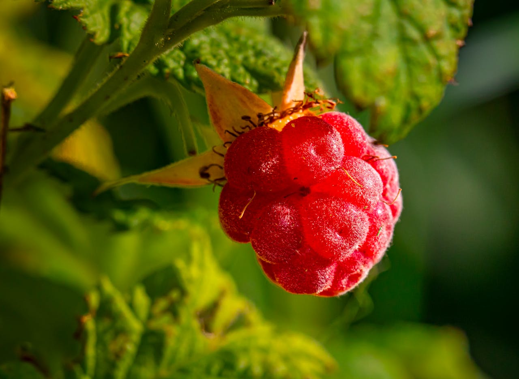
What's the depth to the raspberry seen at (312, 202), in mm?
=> 73 mm
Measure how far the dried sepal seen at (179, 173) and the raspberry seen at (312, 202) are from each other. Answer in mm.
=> 14 mm
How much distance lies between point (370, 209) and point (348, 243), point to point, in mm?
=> 4 mm
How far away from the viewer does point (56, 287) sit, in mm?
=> 111 mm
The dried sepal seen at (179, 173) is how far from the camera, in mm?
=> 80 mm
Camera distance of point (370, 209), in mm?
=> 74 mm
